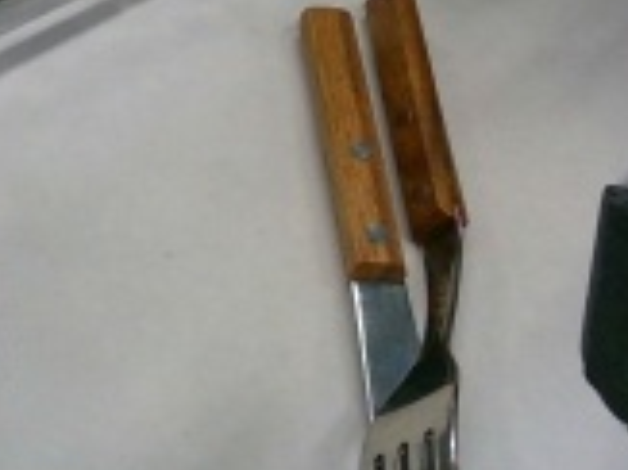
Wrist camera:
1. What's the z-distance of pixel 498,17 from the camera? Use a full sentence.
The distance from the camera to pixel 498,17 comes out to 291 mm.
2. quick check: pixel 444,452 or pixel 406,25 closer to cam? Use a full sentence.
Of the two, pixel 444,452 and pixel 406,25, the one nearest the camera is pixel 444,452.
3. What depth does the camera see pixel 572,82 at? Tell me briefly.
The camera is separated from pixel 572,82 by 274 mm.
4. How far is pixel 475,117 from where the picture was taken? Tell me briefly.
The z-distance from the camera to pixel 475,117 is 251 mm.
